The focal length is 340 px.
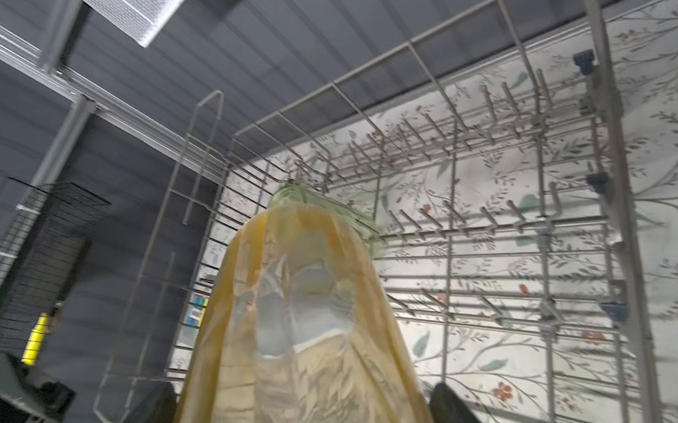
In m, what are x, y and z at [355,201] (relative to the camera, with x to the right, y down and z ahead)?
(0.023, -0.016, 0.568)

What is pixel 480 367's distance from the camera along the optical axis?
36.1cm

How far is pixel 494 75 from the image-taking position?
0.488 metres

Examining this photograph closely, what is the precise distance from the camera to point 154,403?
78 millimetres

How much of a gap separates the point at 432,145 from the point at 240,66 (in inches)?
15.02

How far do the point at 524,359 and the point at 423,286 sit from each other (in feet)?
0.410

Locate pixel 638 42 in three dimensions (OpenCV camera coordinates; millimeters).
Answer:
(313, -168, 390)

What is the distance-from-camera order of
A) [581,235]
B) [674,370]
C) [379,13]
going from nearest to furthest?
1. [674,370]
2. [581,235]
3. [379,13]

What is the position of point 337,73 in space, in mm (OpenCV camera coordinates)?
(-7, -232, 603)

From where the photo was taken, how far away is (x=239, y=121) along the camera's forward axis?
77.6 cm

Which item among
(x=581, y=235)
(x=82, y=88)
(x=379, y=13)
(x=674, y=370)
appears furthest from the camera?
(x=82, y=88)

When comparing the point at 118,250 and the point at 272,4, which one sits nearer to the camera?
the point at 272,4

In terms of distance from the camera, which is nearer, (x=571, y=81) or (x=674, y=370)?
(x=674, y=370)

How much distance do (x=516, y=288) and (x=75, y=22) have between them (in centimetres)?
81.0

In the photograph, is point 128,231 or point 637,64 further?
point 128,231

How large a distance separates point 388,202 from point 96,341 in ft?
2.310

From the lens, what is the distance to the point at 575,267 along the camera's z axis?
34.5 cm

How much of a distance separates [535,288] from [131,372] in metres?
0.839

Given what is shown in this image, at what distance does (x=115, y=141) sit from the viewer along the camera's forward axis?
2.551ft

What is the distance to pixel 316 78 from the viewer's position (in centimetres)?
62.2

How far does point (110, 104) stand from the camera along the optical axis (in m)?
0.752

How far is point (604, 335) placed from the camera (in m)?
0.314

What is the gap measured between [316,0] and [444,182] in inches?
12.00
